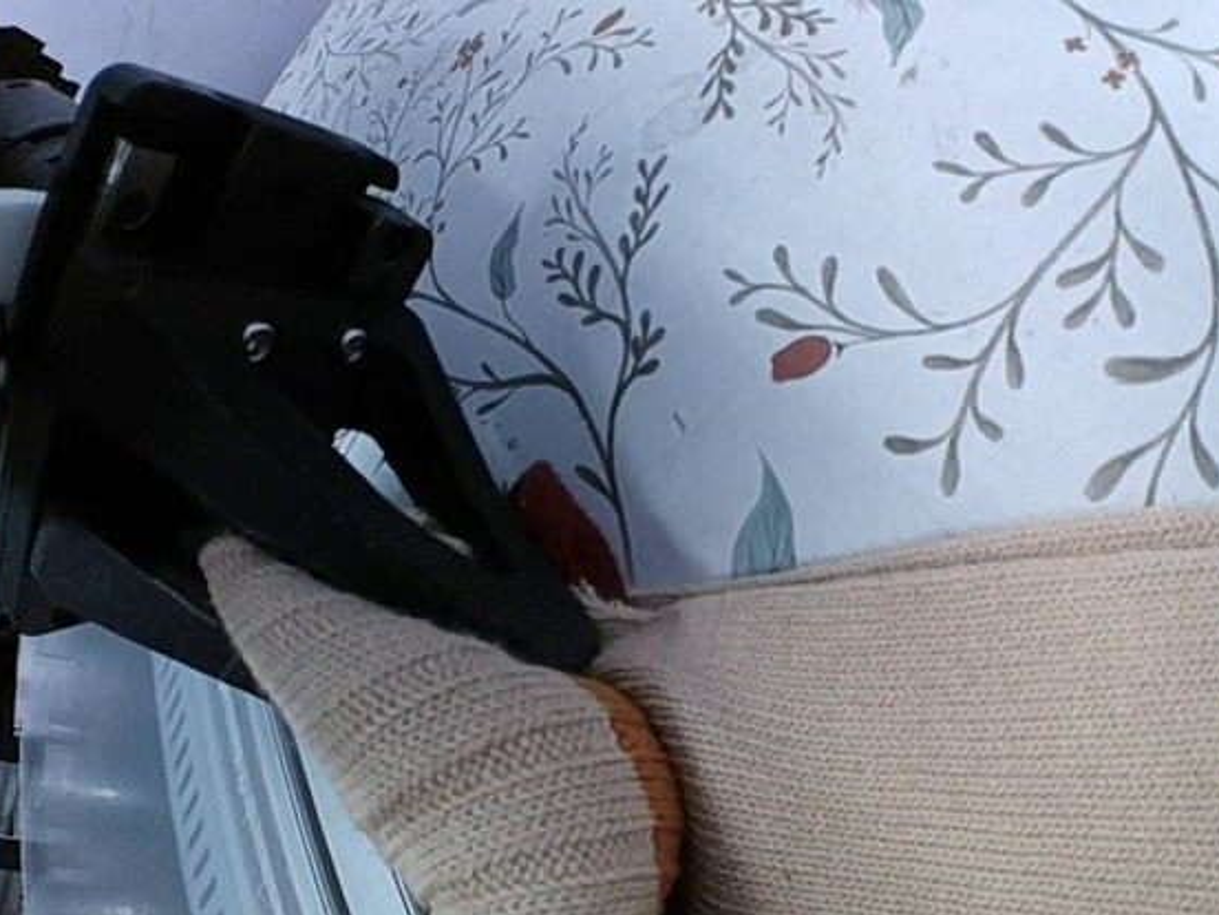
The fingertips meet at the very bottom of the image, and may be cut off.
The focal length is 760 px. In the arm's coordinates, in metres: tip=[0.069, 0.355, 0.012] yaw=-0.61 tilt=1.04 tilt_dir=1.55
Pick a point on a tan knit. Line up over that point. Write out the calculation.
Tan knit: at (963, 756)
Spot straight below the gripper: (622, 898)
Offset right in the image ~ 0.053 m
Offset up in the image ~ 0.017 m
Image right, in the arm's axes = (cos(yaw), sin(yaw)) = (cos(-0.61), sin(-0.61)) = (0.820, -0.573)
Image up, in the arm's axes = (-sin(yaw), cos(yaw)) = (0.573, 0.820)
Move = offset right * image right + offset up * image up = 0.053 * (0.820, -0.573) + 0.017 * (0.573, 0.820) = (0.053, -0.016) m
New position = tip + move = (0.069, 0.355) + (0.053, -0.016) = (0.122, 0.339) m
Length of the move = sqrt(0.053**2 + (-0.016)**2) = 0.055 m
Already lined up (within 0.02 m)? 0.055 >= 0.02, so no
